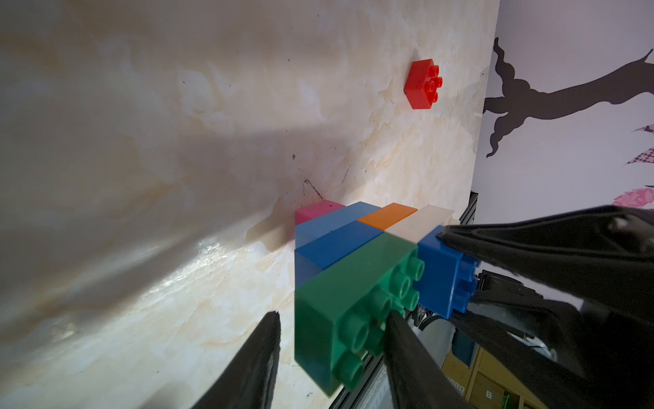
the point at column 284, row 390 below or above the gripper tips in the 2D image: Below.
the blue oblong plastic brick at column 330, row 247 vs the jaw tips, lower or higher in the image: Higher.
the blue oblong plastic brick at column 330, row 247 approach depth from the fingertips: 25 millimetres.
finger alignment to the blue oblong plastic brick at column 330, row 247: Right by 1 millimetre / up by 18 millimetres.
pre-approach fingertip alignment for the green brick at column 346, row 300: Right by 6 millimetres / up by 23 millimetres.
